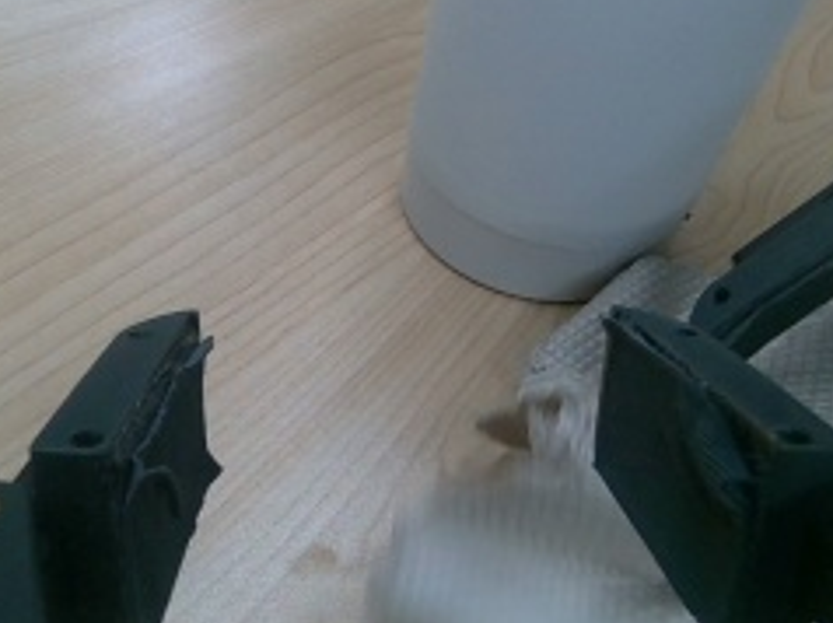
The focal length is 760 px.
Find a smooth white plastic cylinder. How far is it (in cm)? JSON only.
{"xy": [617, 5], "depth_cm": 14.7}
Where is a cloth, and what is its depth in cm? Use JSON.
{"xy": [523, 596], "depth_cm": 16.1}
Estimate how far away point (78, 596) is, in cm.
7.1
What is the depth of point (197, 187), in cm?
23.5
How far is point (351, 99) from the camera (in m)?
0.266
